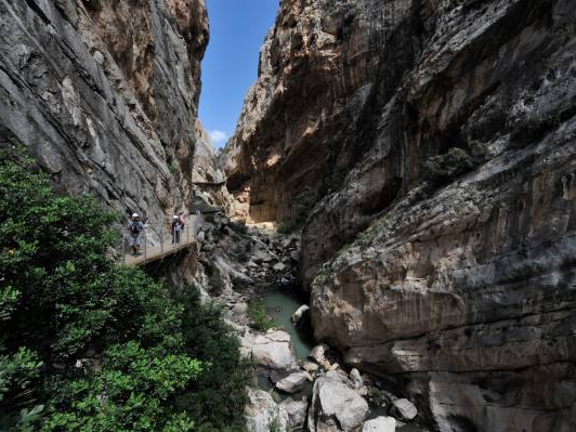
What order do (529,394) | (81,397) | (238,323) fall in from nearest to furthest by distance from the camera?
(81,397), (529,394), (238,323)

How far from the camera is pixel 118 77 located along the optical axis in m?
13.2

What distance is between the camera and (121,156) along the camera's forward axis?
1201 centimetres

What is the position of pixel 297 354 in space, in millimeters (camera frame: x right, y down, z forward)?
(439, 6417, 13572)

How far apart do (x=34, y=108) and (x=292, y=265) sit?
22188mm

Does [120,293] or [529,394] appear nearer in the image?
[120,293]

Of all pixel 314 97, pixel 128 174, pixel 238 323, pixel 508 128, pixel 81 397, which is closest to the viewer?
pixel 81 397

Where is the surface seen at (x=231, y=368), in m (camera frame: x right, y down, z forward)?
(-1.74, 4.69, 9.07)

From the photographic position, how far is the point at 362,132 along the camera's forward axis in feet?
67.3

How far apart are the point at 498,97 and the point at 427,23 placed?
9595 mm

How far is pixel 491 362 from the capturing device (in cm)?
800

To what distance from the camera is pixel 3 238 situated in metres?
3.49

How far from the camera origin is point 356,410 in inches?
364

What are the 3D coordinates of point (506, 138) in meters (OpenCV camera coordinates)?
(6.77, -2.42, 8.89)

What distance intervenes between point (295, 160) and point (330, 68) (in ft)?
37.9

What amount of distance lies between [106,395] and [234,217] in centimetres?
4033

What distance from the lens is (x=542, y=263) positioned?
7080 mm

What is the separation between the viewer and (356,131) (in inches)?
849

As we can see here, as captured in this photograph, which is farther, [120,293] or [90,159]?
[90,159]

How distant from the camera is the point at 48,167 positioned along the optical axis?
755 cm

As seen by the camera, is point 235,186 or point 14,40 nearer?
point 14,40

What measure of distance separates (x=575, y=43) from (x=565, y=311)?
24.4 feet

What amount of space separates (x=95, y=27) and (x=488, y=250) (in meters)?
16.6
